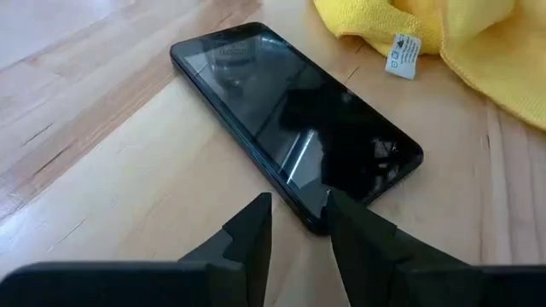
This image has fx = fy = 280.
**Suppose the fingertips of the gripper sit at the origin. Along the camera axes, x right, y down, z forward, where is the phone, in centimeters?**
1.1, -2.6, 2.2

